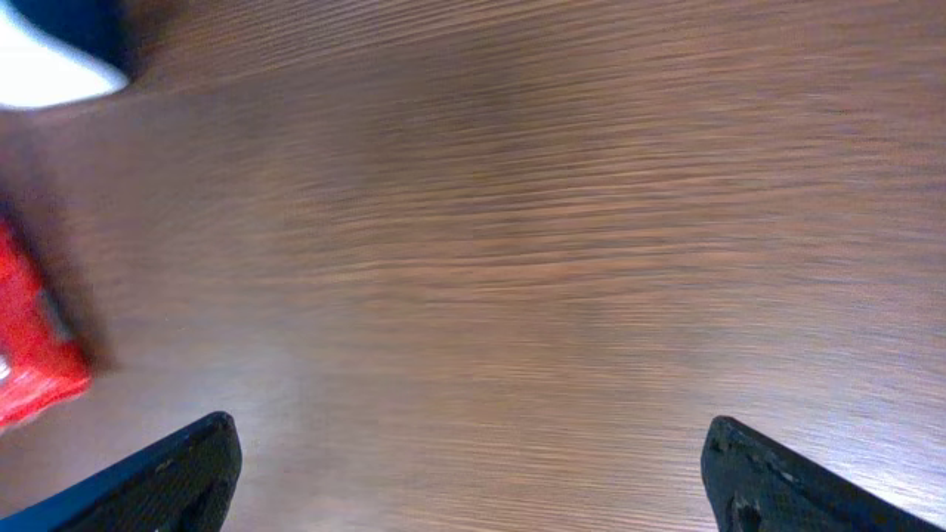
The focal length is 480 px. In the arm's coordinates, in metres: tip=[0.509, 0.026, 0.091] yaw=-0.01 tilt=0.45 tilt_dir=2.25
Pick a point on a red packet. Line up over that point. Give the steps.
Red packet: pixel (45, 374)
Going straight down, the gripper lands at: (543, 334)
Gap right in the picture ≈ -0.258 m
Gap up in the picture ≈ -0.038 m
Picture right, in the arm's axes = (cos(yaw), sin(yaw)) = (cos(-0.01), sin(-0.01)) = (1.000, -0.010)
Picture up, in the arm's axes = (-sin(yaw), cos(yaw)) = (0.010, 1.000)
Move = gap right × picture right + gap up × picture up = -0.258 × (1.000, -0.010) + (-0.038) × (0.010, 1.000) = (-0.258, -0.035) m
Goal = tip + move = (0.509, 0.026) + (-0.258, -0.035) = (0.251, -0.009) m
Distance to move = √((-0.258)² + (-0.035)²) = 0.260 m
Lined up before moving (within 0.02 m)? 0.260 ≥ 0.02, so no
